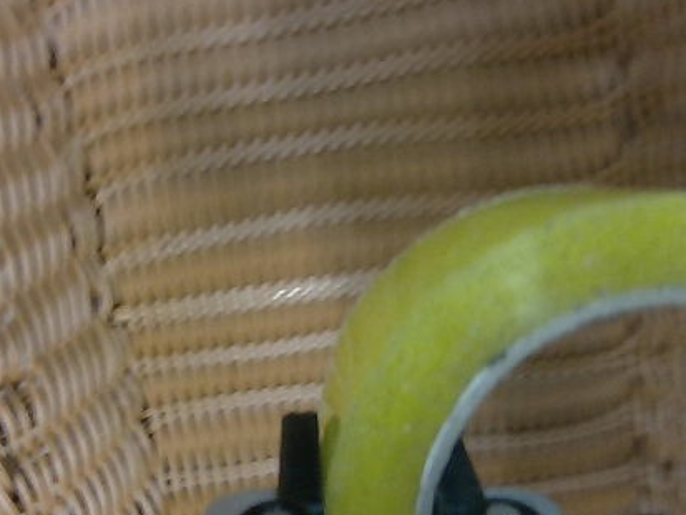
the tape located at (517,274) to point (133,509) dist: 171 mm
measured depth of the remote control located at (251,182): no remote control visible
